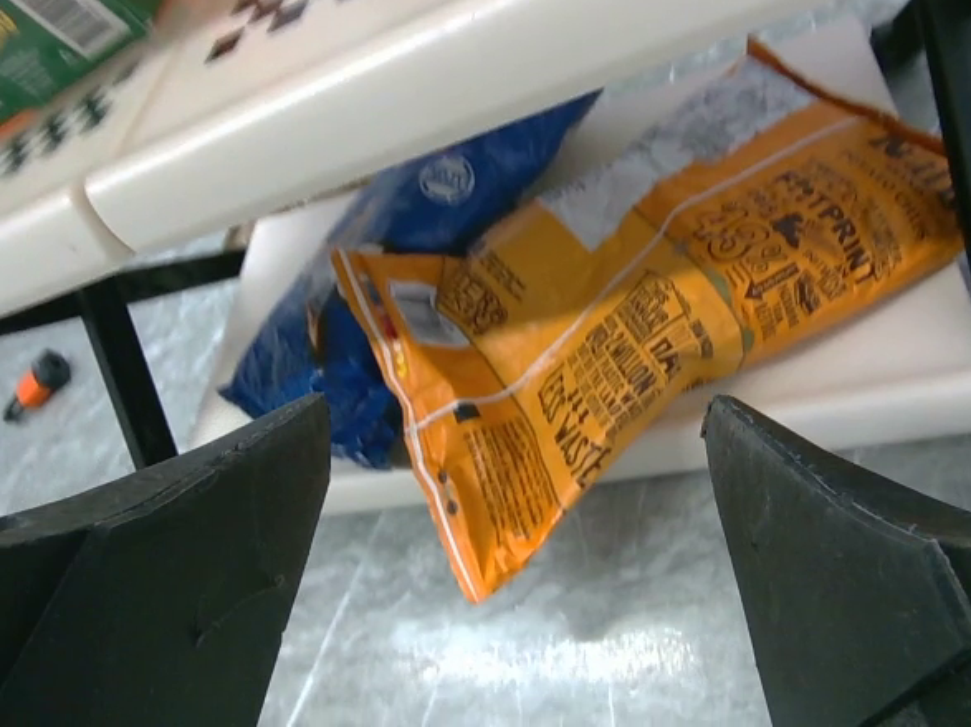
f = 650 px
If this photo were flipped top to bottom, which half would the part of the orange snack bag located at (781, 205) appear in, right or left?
right

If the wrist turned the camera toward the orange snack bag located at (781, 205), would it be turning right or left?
right

